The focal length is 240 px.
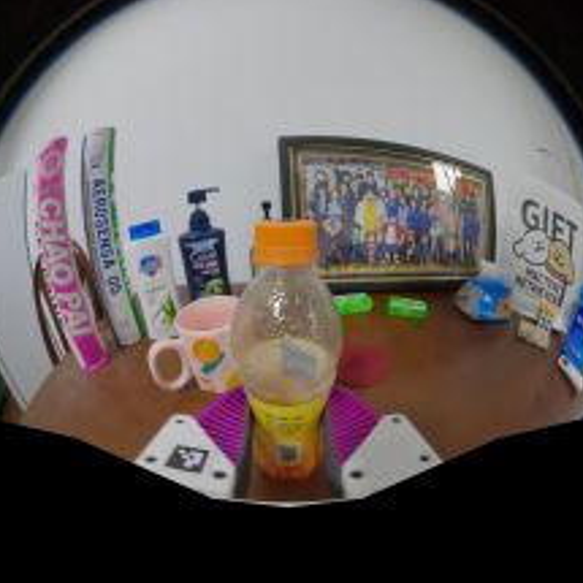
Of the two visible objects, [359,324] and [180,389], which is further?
[359,324]

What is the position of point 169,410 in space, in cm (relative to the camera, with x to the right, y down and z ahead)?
(-15.3, 15.0, 24.1)

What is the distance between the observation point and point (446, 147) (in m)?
0.46

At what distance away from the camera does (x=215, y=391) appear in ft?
0.89

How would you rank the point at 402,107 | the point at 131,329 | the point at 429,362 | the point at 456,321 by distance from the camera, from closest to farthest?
the point at 429,362, the point at 131,329, the point at 456,321, the point at 402,107

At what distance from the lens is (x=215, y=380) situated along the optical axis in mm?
263

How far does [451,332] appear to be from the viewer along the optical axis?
0.36 meters

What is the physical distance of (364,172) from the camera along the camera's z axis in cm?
46.6

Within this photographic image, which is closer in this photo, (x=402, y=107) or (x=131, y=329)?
(x=131, y=329)

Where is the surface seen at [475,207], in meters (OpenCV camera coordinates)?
(0.520, -0.236, 0.476)

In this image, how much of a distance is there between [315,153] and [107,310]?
1.707 ft

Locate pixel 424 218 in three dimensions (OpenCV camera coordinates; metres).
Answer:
(0.320, -0.176, 0.485)

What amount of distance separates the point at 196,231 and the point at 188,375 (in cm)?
22.3

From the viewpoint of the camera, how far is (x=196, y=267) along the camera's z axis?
36.5cm

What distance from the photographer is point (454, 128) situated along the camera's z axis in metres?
0.43

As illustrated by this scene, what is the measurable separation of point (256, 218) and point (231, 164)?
151 millimetres

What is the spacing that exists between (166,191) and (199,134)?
17.1 cm

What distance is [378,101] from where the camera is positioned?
1.403ft

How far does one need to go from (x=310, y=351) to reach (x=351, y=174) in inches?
19.35

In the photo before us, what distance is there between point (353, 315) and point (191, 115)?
630mm

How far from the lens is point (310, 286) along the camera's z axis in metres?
0.09

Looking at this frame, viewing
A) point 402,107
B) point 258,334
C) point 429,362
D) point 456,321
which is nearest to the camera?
point 258,334

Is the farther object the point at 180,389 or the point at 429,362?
the point at 429,362
